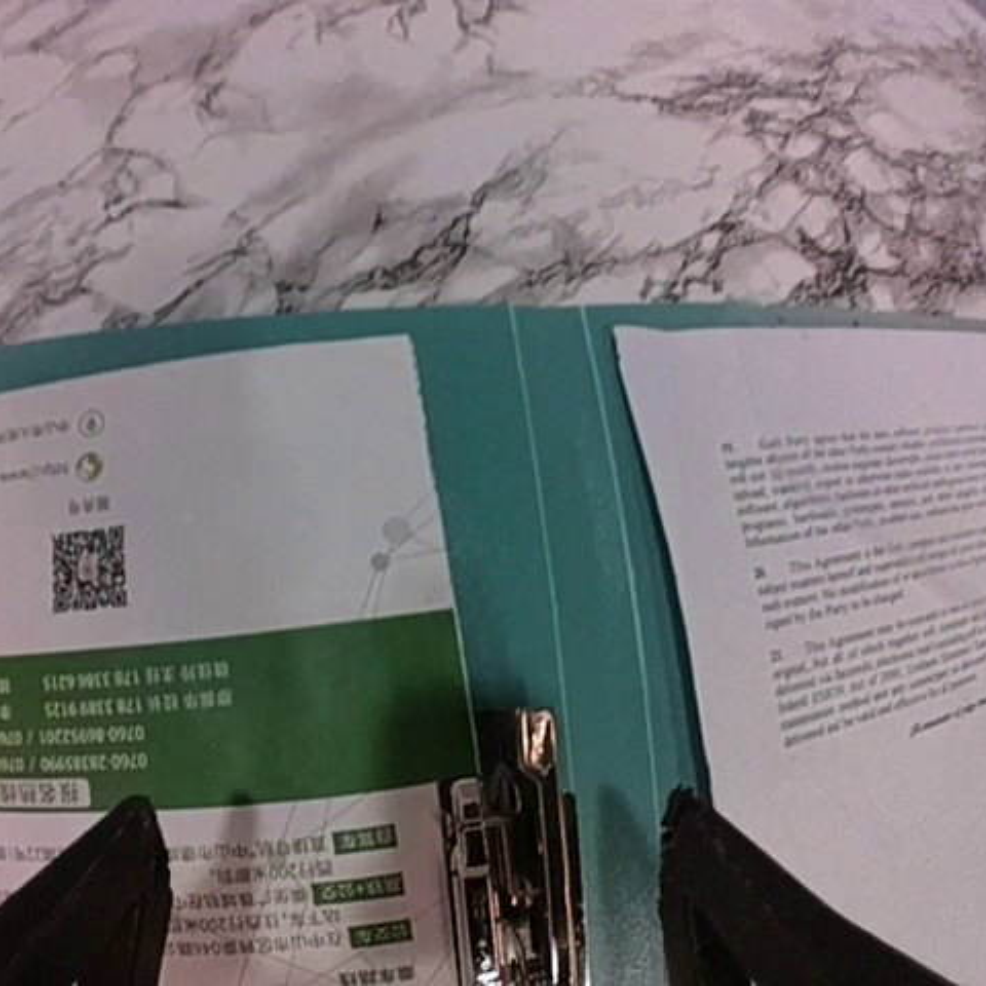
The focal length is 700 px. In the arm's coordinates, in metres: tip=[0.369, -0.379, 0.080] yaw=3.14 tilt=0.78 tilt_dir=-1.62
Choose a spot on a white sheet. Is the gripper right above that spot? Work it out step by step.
White sheet: at (869, 535)
Spot straight below the gripper: (401, 804)
Gap right in the image ≈ 0.132 m
Gap up in the image ≈ 0.061 m
Image right, in the arm's axes = (cos(yaw), sin(yaw)) = (cos(3.14), sin(3.14)) = (-1.000, 0.002)
Image up, in the arm's axes = (-sin(yaw), cos(yaw)) = (-0.002, -1.000)
Move = gap right · image right + gap up · image up = 0.132 · (-1.000, 0.002) + 0.061 · (-0.002, -1.000) = (-0.132, -0.061) m
New position = tip + move = (0.369, -0.379) + (-0.132, -0.061) = (0.237, -0.440) m
Length of the move = √((-0.132)² + (-0.061)²) = 0.145 m
Lined up (within 0.02 m)? 0.145 ≥ 0.02, so no
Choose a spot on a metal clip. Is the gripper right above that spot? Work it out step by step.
Metal clip: at (510, 843)
Spot straight below the gripper: (401, 804)
Gap right in the image ≈ 0.024 m
Gap up in the image ≈ -0.010 m
Image right, in the arm's axes = (cos(yaw), sin(yaw)) = (cos(3.14), sin(3.14)) = (-1.000, 0.002)
Image up, in the arm's axes = (-sin(yaw), cos(yaw)) = (-0.002, -1.000)
Move = gap right · image right + gap up · image up = 0.024 · (-1.000, 0.002) + (-0.010) · (-0.002, -1.000) = (-0.024, 0.010) m
New position = tip + move = (0.369, -0.379) + (-0.024, 0.010) = (0.345, -0.369) m
Length of the move = √((-0.024)² + 0.010²) = 0.026 m
Lined up (within 0.02 m)? 0.026 ≥ 0.02, so no
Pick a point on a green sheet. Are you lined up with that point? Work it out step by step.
Green sheet: at (109, 617)
Spot straight below the gripper: (401, 804)
Gap right in the image ≈ -0.070 m
Gap up in the image ≈ 0.040 m
Image right, in the arm's axes = (cos(yaw), sin(yaw)) = (cos(3.14), sin(3.14)) = (-1.000, 0.002)
Image up, in the arm's axes = (-sin(yaw), cos(yaw)) = (-0.002, -1.000)
Move = gap right · image right + gap up · image up = -0.070 · (-1.000, 0.002) + 0.040 · (-0.002, -1.000) = (0.070, -0.040) m
New position = tip + move = (0.369, -0.379) + (0.070, -0.040) = (0.439, -0.419) m
Length of the move = √(0.070² + (-0.040)²) = 0.081 m
Lined up (within 0.02 m)? 0.081 ≥ 0.02, so no
